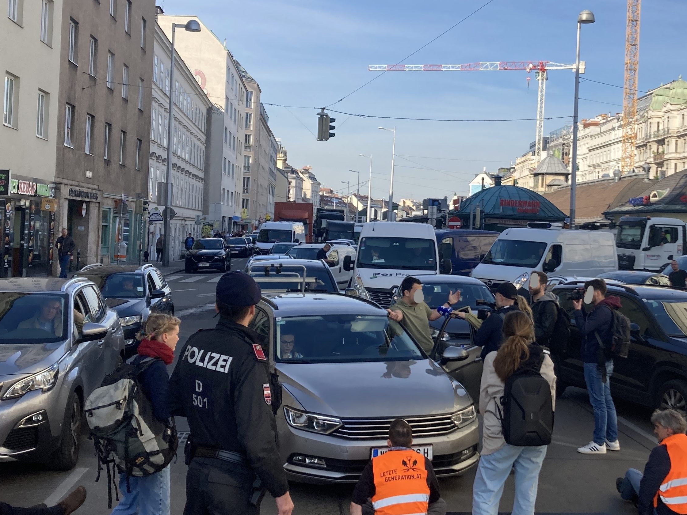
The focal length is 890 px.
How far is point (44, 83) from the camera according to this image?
30746mm

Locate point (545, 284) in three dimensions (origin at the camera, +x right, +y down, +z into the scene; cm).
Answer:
(231, 31, 1001)

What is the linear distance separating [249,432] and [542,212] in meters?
41.5

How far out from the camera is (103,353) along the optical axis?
9.37m

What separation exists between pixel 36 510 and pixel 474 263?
988 inches

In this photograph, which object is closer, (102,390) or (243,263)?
(102,390)

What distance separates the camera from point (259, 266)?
1719 cm

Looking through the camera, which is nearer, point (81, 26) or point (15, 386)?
point (15, 386)

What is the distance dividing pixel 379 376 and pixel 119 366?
9.74ft

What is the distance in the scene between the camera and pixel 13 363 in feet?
24.7

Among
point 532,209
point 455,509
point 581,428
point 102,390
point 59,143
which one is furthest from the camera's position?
point 532,209

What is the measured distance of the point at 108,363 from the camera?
962cm

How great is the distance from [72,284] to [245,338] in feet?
19.9

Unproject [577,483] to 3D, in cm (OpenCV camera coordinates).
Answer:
(204, 198, 764)

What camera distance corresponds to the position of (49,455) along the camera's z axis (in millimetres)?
7458

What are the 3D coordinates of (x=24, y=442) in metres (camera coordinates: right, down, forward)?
(-2.52, 1.47, 7.21)

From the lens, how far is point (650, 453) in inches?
271

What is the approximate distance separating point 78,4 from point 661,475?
32520mm

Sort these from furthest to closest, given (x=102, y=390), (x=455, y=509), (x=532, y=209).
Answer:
(x=532, y=209) > (x=455, y=509) > (x=102, y=390)

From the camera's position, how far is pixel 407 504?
19.0 feet

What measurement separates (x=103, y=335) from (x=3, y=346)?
36.6 inches

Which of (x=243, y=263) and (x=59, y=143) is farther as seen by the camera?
(x=243, y=263)

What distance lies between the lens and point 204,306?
23.8m
